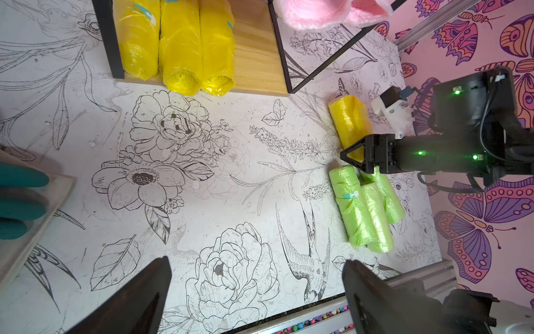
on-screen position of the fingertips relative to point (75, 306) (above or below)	above
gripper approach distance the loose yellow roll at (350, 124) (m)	0.335
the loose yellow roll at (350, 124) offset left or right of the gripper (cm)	right: 19.9
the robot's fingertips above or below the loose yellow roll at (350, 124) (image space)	below
